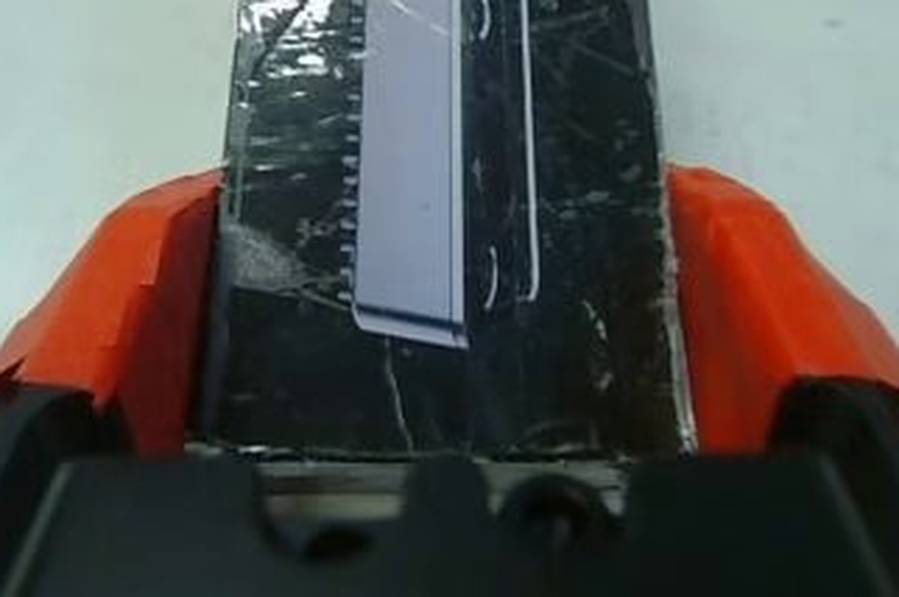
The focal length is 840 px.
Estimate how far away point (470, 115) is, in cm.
11.4
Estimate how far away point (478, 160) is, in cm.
11.2
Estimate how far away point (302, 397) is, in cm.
9.9
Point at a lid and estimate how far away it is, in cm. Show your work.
Pixel: (434, 101)
Edge pixels: (231, 85), (653, 94)
Span in pixels = √((653 - 231)² + (94 - 85)²) = 422 px
Real span ≈ 5.8 cm
Depth = focal length · real span / span in pixels = 840 · 5.8 / 422 = 11.5 cm
